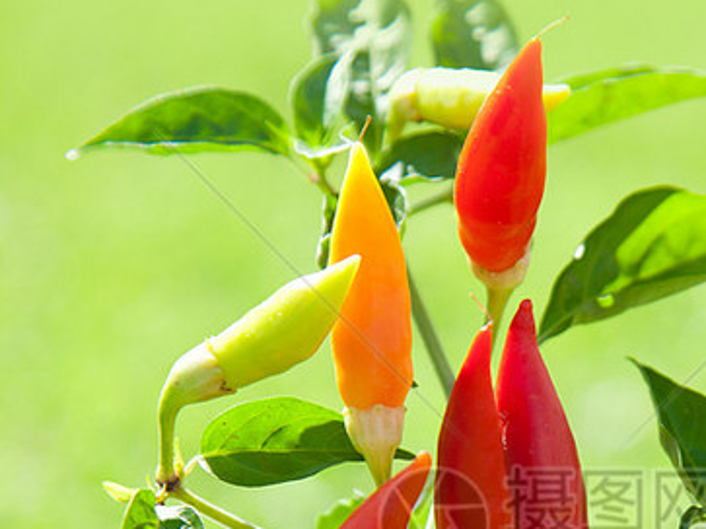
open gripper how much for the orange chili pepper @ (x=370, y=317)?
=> 1.1 cm
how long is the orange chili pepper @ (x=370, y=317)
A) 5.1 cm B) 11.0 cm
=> A)
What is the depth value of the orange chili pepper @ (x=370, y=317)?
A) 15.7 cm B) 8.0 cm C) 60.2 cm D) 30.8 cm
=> D)
